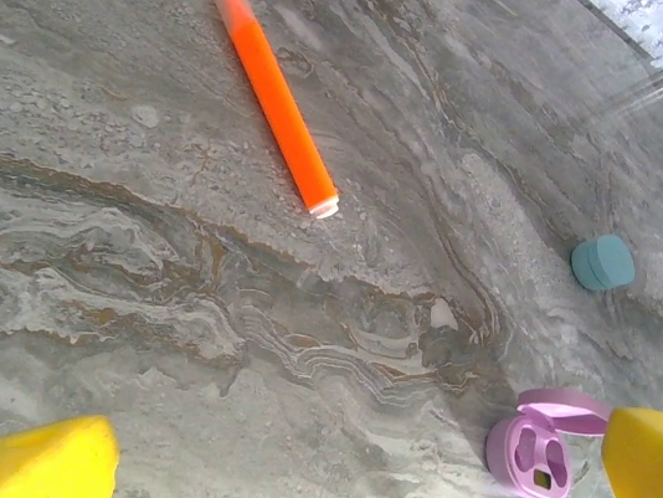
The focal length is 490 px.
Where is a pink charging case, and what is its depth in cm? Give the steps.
Position in the image: (527, 451)
Edges: (512, 490), (572, 390)
Apparent size = √((572 - 512)² + (490 - 390)²) = 117 px
Physical size ≈ 5.9 cm
Distance from the camera = focal length × physical size / apparent size = 490 × 5.9 / 117 = 24.7 cm
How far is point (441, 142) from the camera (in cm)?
32.2
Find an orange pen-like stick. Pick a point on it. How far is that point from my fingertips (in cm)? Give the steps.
Where the fingertips would meet: pixel (356, 439), depth ≈ 9.3 cm
Orange pen-like stick: pixel (312, 178), depth ≈ 22.9 cm
Ahead = object depth - fingertip depth = 22.9 - 9.3 = 13.6 cm
Right of the fingertips ≈ -1.9 cm
Down from the fingertips ≈ -7.2 cm
Total distance = √(ahead² + right² + down²) = √(13.6² + (-1.9)² + (-7.2)²) = 15.5 cm
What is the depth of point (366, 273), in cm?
24.8
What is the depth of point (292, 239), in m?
0.23
